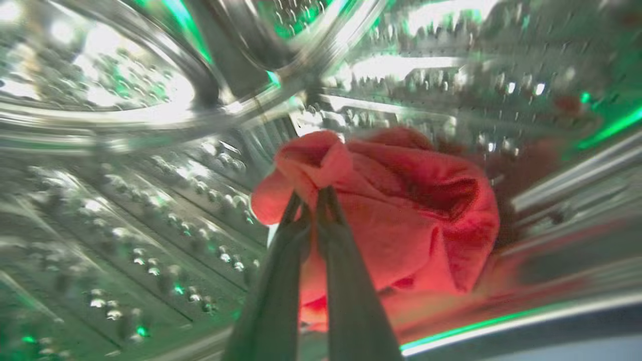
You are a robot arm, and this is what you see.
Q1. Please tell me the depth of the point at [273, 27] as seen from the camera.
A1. roughly 28.7 centimetres

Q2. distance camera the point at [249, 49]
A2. roughly 30.4 centimetres

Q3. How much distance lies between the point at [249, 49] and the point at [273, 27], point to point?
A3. roughly 4.1 centimetres

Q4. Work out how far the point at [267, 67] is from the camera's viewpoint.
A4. roughly 33.0 centimetres

